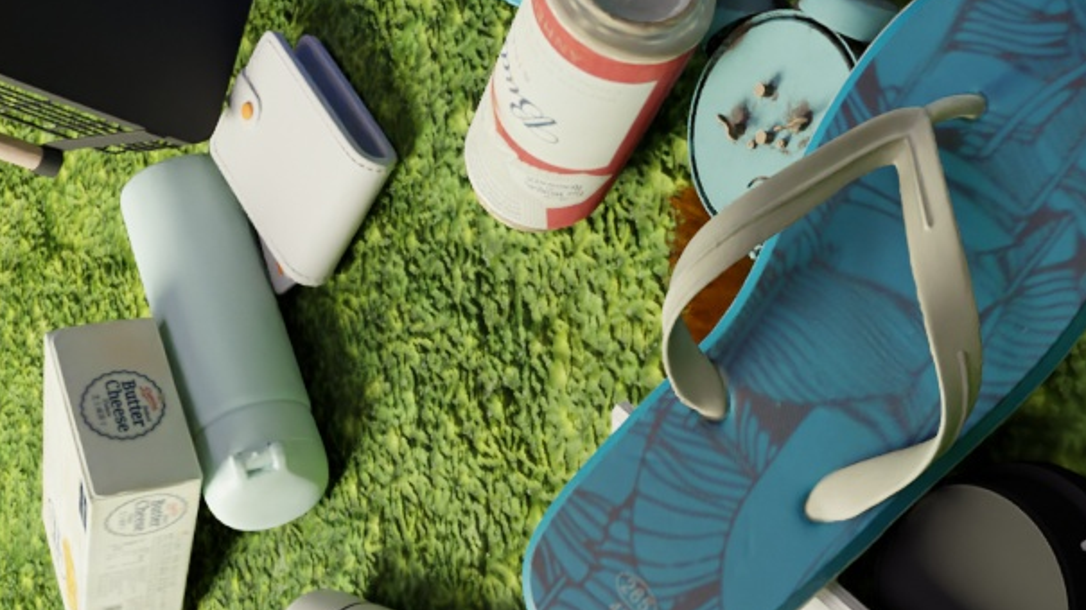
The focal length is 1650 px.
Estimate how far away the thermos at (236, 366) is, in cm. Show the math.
Opposite edges: (172, 157), (279, 526)
Actual span parallel to the image plane ≈ 20.8 cm
Apparent span = √((279 - 172)² + (526 - 157)²) = 384 px
Depth = focal length · actual span / apparent span = 1650 · 20.8 / 384 = 89.4 cm
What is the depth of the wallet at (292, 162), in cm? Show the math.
Opposite edges: (250, 53), (348, 247)
Actual span parallel to the image plane ≈ 11.7 cm
Apparent span = √((348 - 250)² + (247 - 53)²) = 217 px
Depth = focal length · actual span / apparent span = 1650 · 11.7 / 217 = 89.0 cm
